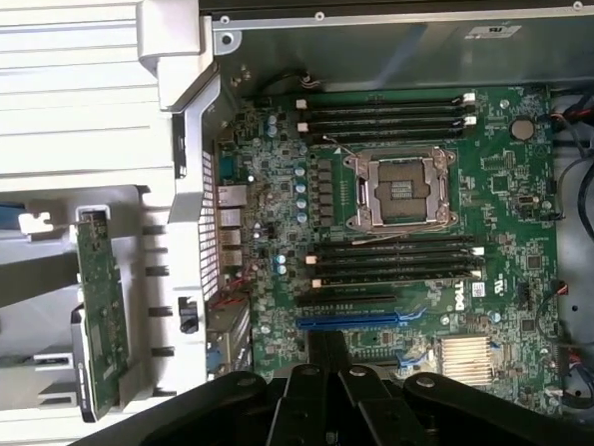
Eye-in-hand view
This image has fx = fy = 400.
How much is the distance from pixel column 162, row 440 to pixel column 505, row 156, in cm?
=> I get 36.6 centimeters.
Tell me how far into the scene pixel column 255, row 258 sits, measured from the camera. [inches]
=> The camera is 14.0 inches from pixel column 255, row 258.
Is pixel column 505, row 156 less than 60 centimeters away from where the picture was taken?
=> Yep
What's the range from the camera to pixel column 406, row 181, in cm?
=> Approximately 35.4 centimeters.
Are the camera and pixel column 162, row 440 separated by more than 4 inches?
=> Nope
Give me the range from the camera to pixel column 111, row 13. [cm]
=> The depth is 37.2 centimeters.
